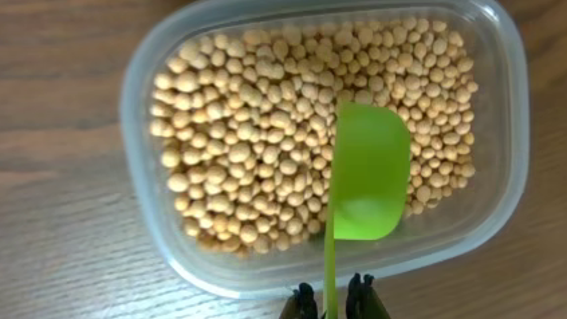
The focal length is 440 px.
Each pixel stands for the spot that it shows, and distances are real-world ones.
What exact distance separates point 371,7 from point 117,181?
15.4cm

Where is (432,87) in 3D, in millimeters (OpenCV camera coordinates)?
(67, -32, 190)

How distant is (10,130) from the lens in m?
0.223

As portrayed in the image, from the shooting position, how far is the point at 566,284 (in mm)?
283

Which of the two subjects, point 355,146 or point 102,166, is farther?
point 102,166

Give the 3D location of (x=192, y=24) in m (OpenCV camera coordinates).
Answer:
(-0.032, -0.047, 0.158)

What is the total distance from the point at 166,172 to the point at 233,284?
2.01 inches

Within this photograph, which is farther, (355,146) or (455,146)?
(455,146)

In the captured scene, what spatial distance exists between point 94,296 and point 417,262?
0.571ft

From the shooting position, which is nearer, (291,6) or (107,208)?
(291,6)

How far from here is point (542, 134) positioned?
0.261 metres

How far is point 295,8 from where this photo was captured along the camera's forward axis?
16.7 centimetres

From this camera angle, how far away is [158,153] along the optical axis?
0.550 feet

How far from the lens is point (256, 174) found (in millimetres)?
185

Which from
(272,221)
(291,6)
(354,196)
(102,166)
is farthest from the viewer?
(102,166)

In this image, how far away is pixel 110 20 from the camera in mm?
220

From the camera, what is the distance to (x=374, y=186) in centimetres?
11.8

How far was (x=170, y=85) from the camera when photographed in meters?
0.164

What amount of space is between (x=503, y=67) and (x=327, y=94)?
2.93 inches

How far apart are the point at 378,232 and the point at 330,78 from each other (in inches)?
3.26

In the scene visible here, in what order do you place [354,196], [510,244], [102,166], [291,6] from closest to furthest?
1. [354,196]
2. [291,6]
3. [102,166]
4. [510,244]

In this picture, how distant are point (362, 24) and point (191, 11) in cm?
7.0

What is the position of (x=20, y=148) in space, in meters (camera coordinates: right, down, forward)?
(-0.129, -0.005, 0.225)
